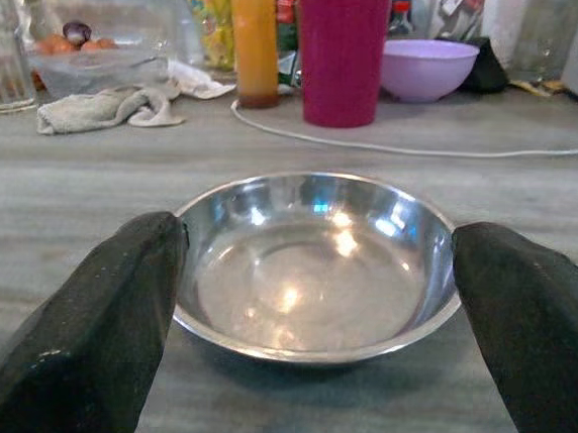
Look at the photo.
the steel bowl at pixel (x=313, y=261) depth value	23.4 centimeters.
the surface at (x=46, y=204) depth from viewpoint	30.5 centimeters.
sensor-to-surface at (x=516, y=139) distance	40.9 centimeters.
the surface at (x=544, y=9) distance to camera	57.4 centimeters.
lens-to-surface at (x=273, y=143) distance	40.8 centimeters.
range to the surface at (x=245, y=196)	26.0 centimeters.
estimated depth of the surface at (x=378, y=83)	44.1 centimeters.
real distance the steel bowl at pixel (x=313, y=261) to the surface at (x=245, y=196)	6.3 centimeters.
